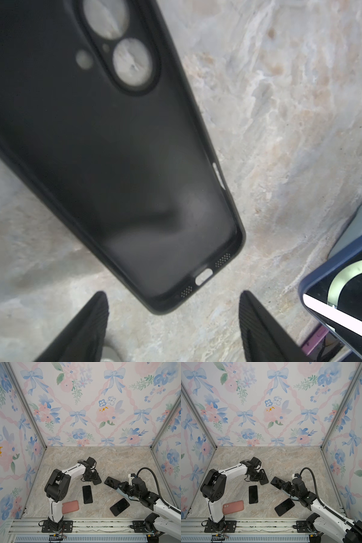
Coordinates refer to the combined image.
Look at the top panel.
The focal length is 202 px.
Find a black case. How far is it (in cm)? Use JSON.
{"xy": [76, 141], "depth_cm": 8.5}
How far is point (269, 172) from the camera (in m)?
0.134
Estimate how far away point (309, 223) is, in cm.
16.9
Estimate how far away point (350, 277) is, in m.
0.107
